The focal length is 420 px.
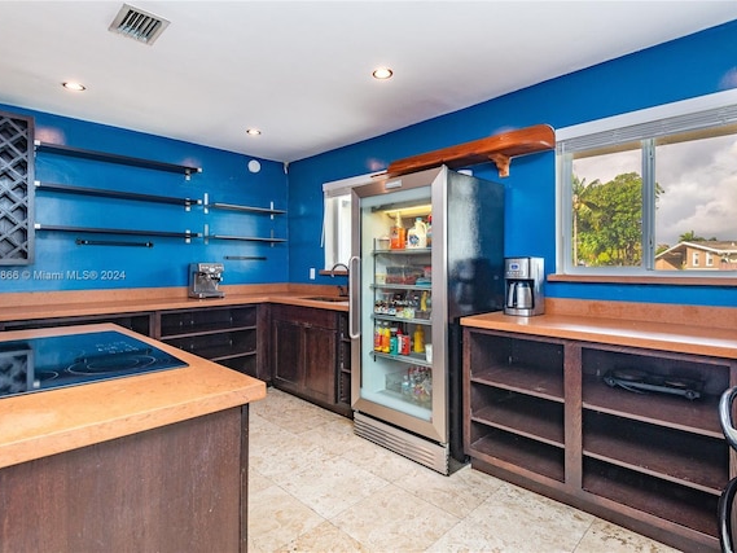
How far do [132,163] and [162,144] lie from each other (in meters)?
0.38

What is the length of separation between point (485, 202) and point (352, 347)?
1.45 m

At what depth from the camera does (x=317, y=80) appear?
284cm

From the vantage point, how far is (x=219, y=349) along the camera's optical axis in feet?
13.7

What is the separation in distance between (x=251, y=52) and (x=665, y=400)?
2933 mm

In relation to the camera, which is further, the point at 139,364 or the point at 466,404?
the point at 466,404

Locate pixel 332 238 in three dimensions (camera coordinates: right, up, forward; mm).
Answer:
(-395, 410, 4553)

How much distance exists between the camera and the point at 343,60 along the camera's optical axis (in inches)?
99.9

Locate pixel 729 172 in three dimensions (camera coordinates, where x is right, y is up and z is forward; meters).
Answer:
(1.94, 0.55, 2.19)

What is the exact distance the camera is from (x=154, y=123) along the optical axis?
12.2 ft

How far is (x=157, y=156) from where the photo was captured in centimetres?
406

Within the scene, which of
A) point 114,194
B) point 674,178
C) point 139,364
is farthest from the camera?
point 114,194

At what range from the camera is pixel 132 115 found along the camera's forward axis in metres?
3.52

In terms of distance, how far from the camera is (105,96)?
3107mm

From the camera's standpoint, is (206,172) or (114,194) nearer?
(114,194)

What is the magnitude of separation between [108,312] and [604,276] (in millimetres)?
3492

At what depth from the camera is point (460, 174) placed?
2631mm

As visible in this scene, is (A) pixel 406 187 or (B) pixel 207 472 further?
(A) pixel 406 187

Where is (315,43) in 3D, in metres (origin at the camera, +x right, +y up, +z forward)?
(-0.30, 1.31, 2.35)

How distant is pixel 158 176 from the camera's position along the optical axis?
4085 mm

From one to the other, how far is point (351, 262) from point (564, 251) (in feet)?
4.83

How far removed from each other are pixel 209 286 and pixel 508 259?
2869 mm

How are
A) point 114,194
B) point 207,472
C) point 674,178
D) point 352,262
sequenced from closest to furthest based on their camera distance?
1. point 207,472
2. point 674,178
3. point 352,262
4. point 114,194
